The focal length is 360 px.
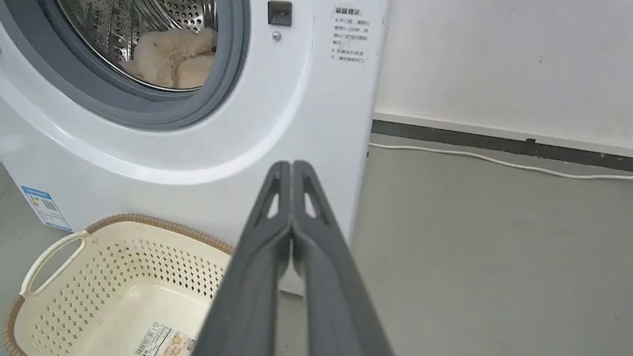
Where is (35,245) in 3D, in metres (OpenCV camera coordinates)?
(-0.572, 0.140, 0.670)

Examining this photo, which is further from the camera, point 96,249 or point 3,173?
point 3,173

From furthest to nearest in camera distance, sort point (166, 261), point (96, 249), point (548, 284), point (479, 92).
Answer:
point (479, 92)
point (548, 284)
point (166, 261)
point (96, 249)

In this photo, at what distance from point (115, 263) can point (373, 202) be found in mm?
530

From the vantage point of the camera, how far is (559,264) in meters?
0.718

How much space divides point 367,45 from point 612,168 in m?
0.908

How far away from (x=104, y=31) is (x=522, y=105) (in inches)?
35.01

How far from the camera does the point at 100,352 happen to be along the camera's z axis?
1.760 ft

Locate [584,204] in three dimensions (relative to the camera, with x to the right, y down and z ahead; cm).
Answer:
(58.9, 5.7, 83.2)

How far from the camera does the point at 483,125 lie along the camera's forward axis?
2.999ft

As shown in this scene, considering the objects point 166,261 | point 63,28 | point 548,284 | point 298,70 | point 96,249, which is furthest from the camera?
point 548,284

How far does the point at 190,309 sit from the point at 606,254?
79.1 centimetres

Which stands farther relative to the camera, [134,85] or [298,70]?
[134,85]

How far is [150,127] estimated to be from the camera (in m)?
0.449

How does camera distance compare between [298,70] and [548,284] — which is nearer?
[298,70]

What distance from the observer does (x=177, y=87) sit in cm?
53.7

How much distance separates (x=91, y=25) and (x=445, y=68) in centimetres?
73.2

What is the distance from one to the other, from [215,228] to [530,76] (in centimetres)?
75.1

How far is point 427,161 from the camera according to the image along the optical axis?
3.044 feet

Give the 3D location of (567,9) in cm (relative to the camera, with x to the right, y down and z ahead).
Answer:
(49.6, -33.4, 70.9)

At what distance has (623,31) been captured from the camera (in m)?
0.715

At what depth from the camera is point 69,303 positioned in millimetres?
512

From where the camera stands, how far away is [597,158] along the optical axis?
0.894 meters
